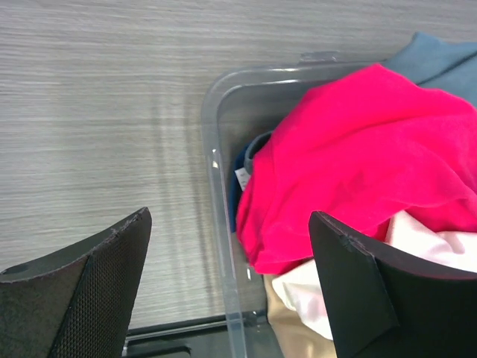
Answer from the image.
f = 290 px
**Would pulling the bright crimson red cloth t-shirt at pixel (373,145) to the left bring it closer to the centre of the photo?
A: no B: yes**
B

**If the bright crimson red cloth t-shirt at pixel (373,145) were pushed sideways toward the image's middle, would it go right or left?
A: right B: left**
B

